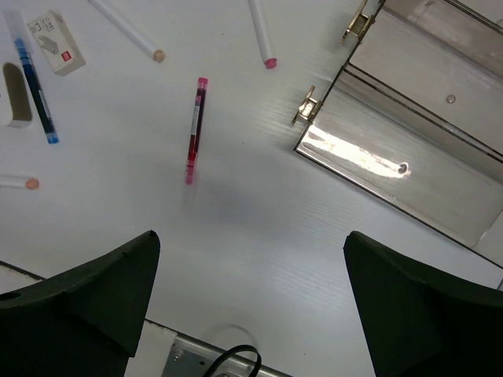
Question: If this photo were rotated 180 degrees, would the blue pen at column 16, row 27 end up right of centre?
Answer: yes

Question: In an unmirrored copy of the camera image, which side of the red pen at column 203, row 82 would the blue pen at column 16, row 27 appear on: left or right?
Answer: left

